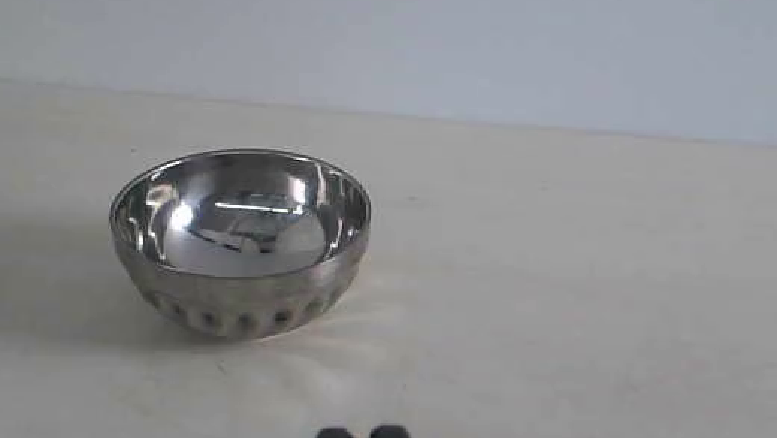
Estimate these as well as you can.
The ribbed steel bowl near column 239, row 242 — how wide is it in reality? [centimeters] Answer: Probably around 12.6 cm.
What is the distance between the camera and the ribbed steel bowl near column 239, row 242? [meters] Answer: The ribbed steel bowl near column 239, row 242 sits about 0.429 m away.
